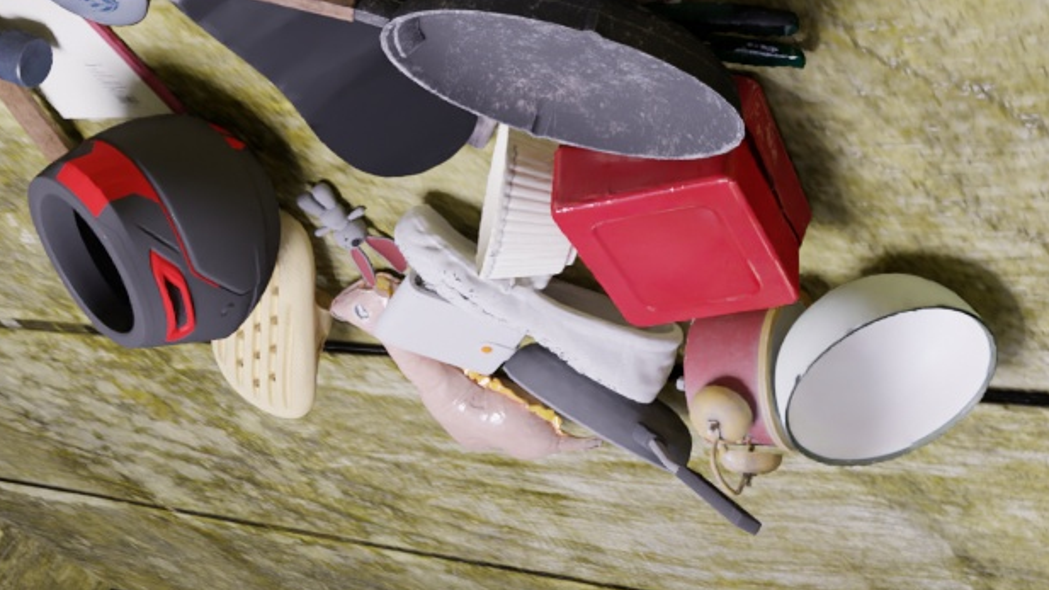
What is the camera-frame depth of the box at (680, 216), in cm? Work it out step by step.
Edge pixels: (579, 260), (797, 173)
Physical size across the line of sight ≈ 15.0 cm
Size in the image = sqrt((797 - 579)^2 + (260 - 173)^2) = 235 px
Focal length ≈ 1560 px
Distance from the camera = focal length * physical size / size in the image = 1560 * 15.0 / 235 = 99.6 cm
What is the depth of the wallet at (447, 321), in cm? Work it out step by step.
Edge pixels: (385, 303), (504, 362)
Physical size across the line of sight ≈ 11.3 cm
Size in the image = sqrt((504 - 385)^2 + (362 - 303)^2) = 133 px
Distance from the camera = focal length * physical size / size in the image = 1560 * 11.3 / 133 = 132.5 cm
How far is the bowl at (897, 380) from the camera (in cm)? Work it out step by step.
Edge pixels: (772, 369), (994, 369)
Physical size across the line of sight ≈ 15.3 cm
Size in the image = 994 - 772 = 222 px
Distance from the camera = focal length * physical size / size in the image = 1560 * 15.3 / 222 = 107.5 cm
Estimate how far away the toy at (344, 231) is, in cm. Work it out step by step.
Edge pixels: (309, 186), (399, 284)
Physical size across the line of sight ≈ 11.1 cm
Size in the image = sqrt((399 - 309)^2 + (284 - 186)^2) = 133 px
Distance from the camera = focal length * physical size / size in the image = 1560 * 11.1 / 133 = 130.2 cm
